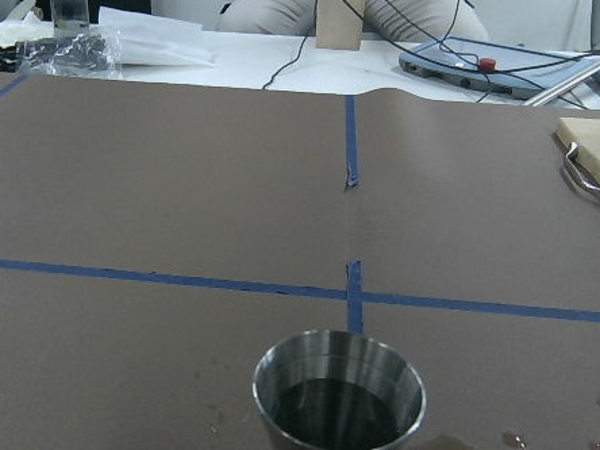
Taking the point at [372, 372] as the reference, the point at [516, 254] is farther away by 0.272 meters.
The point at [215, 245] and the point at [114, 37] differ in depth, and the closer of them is the point at [215, 245].
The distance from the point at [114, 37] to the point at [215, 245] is 0.728 meters.
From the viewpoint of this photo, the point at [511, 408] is 0.334 meters away.
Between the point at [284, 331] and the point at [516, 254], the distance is 0.193 meters.
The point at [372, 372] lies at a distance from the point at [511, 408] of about 0.174 meters.
